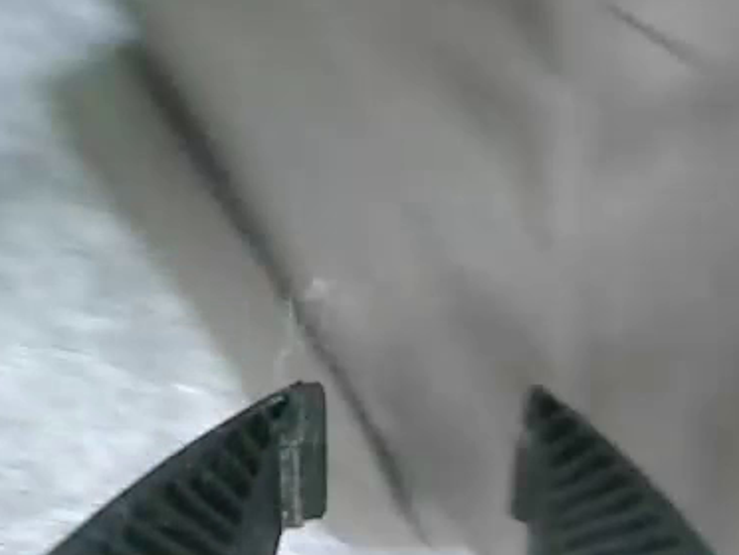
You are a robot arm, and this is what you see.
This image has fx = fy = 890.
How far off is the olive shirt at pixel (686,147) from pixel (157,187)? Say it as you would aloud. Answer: Nine centimetres
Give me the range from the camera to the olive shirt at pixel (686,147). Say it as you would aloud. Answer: Fifteen centimetres
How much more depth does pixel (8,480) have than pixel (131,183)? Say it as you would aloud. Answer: Four centimetres
